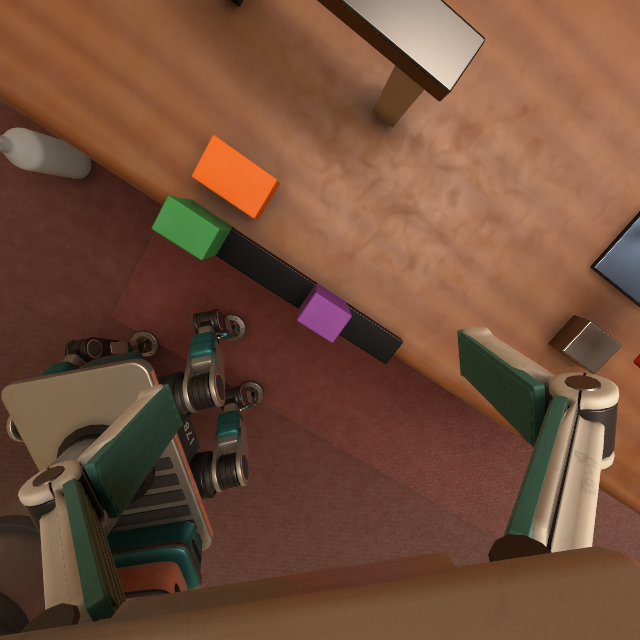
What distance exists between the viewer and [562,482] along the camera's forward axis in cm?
7.7

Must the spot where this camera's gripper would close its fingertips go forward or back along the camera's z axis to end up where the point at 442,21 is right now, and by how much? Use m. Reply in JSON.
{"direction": "forward", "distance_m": 0.060}

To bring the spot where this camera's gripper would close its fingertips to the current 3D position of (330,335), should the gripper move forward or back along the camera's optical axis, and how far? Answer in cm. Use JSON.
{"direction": "forward", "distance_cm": 21.5}

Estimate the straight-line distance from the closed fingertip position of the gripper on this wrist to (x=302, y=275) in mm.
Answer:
262

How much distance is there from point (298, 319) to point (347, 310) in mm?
58

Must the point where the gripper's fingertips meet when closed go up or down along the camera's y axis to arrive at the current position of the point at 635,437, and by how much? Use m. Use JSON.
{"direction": "down", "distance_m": 0.147}

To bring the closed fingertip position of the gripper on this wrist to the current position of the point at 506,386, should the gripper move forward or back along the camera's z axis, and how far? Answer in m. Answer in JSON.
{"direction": "back", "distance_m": 0.046}

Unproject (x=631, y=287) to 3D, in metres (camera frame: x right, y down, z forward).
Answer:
(0.399, -0.042, 0.431)

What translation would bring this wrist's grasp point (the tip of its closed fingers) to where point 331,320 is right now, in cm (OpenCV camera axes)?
(1.6, -2.9, 20.9)

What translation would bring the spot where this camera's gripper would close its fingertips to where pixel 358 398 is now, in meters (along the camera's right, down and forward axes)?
(0.149, 0.269, 1.108)

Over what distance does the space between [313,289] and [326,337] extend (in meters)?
0.062

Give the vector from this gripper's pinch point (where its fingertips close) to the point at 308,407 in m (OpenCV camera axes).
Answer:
(-0.041, 0.306, 1.117)

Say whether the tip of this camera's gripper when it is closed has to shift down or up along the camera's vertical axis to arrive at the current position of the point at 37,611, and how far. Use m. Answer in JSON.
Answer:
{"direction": "down", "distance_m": 0.356}

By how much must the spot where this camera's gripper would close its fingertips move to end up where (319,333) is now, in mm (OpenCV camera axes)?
(2, -14, 214)

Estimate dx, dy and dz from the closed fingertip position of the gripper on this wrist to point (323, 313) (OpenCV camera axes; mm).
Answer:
(7, -37, 207)

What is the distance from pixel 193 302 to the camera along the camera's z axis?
1.166 m

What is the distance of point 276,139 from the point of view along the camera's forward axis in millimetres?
386

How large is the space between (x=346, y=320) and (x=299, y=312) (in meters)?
0.058

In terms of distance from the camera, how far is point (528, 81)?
0.372m

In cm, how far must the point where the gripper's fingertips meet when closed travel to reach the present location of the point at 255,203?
26.6
